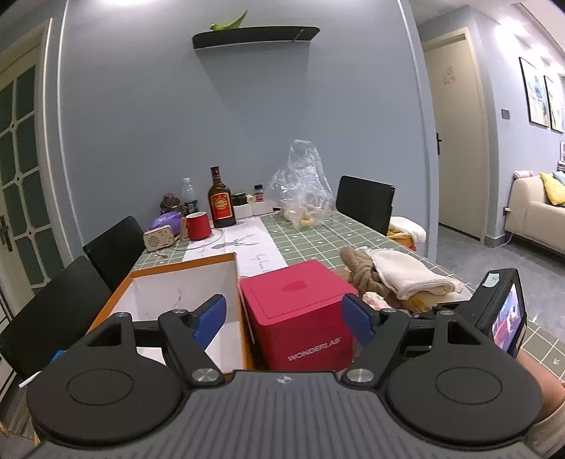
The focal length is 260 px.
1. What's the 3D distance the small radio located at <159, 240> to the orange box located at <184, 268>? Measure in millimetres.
520 mm
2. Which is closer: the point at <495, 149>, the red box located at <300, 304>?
The red box located at <300, 304>
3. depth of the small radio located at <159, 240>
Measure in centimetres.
89.4 cm
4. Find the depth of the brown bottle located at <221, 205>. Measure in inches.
40.8 in
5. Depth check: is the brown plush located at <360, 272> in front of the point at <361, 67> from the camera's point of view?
Yes
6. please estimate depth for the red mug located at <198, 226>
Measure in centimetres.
92.6 cm
